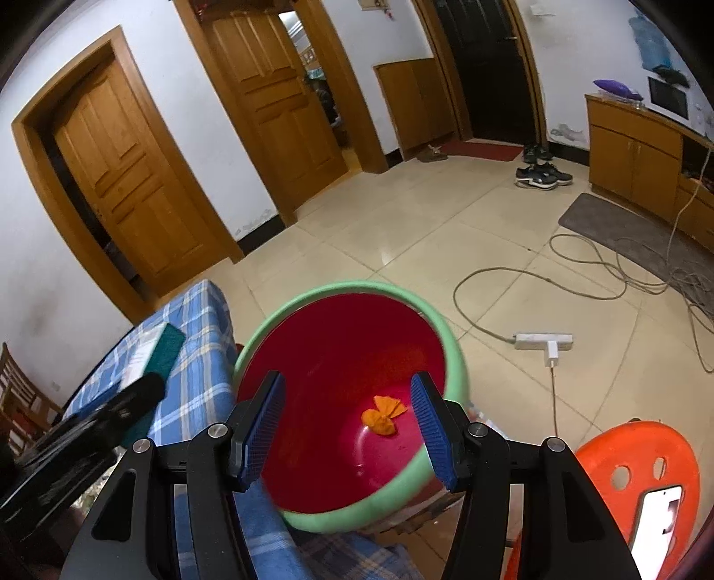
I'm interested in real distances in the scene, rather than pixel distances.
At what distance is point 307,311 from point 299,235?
1496mm

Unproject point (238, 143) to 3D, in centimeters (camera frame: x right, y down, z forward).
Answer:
(-70.8, -101.6, 140.8)

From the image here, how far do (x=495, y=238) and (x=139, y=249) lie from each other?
2.35 m

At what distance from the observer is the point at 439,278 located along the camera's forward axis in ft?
3.35

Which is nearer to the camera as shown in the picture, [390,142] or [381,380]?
[381,380]

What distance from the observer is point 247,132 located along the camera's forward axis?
1.41m

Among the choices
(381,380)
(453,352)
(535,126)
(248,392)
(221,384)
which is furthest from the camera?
(535,126)

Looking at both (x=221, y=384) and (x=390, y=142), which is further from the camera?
(x=390, y=142)

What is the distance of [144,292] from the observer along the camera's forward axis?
6.262ft

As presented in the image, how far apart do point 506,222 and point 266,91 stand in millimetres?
1869

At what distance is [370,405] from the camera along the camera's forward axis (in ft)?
1.36

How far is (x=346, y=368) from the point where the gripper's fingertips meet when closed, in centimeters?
25.5

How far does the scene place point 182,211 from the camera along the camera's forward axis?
160.6 cm

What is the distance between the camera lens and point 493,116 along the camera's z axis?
5.881ft

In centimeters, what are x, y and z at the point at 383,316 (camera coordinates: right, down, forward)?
(3.5, 1.2, 29.7)

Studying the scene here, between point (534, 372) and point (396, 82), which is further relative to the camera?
point (396, 82)

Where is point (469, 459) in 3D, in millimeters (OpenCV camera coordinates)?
(34, 45, 65)

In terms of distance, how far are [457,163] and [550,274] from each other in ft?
4.37

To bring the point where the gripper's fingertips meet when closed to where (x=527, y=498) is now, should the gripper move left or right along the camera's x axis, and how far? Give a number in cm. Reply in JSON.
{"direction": "right", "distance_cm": 5.3}

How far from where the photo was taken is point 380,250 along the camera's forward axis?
1283 mm

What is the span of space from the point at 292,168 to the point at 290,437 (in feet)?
6.87

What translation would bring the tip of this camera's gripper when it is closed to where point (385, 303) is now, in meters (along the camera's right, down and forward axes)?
(0.034, -0.038, 0.151)

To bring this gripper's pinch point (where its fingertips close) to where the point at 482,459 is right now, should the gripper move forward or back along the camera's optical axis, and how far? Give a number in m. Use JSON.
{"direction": "back", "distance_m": 0.068}

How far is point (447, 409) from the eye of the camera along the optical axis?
0.281 feet

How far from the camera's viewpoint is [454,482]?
0.199 feet

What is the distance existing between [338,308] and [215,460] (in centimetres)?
25.6

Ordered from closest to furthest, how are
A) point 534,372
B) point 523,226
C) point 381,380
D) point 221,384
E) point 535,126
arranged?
point 221,384, point 381,380, point 534,372, point 523,226, point 535,126
